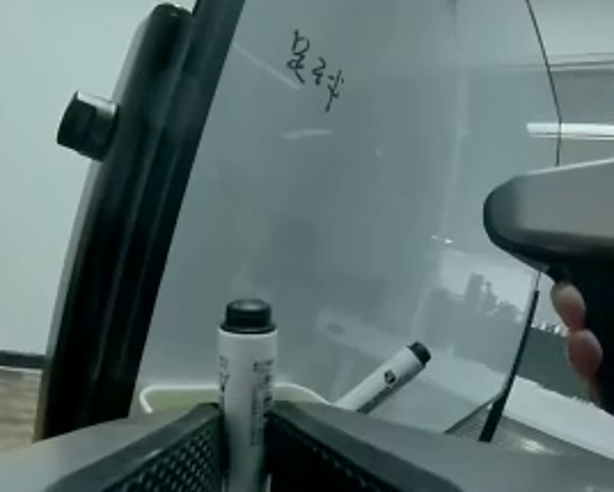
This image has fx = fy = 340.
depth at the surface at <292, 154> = 19 centimeters.
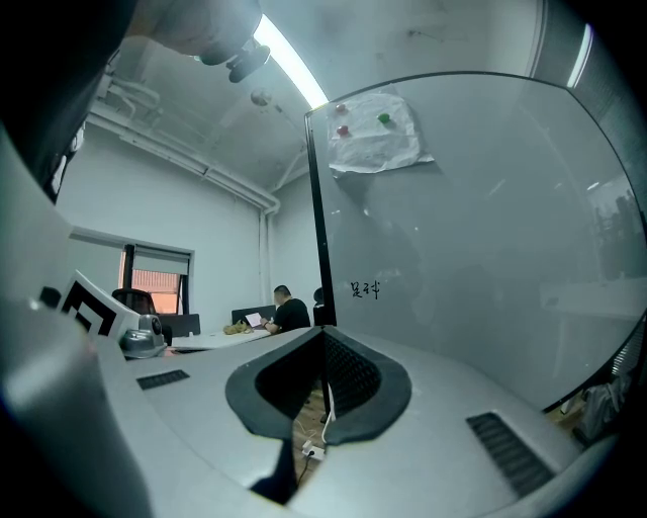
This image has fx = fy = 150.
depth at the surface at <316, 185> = 32 centimeters.
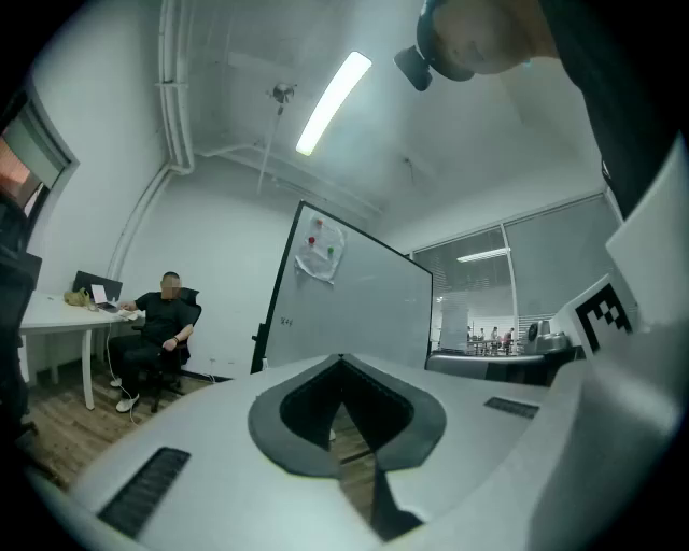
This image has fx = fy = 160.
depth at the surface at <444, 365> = 11 centimeters.
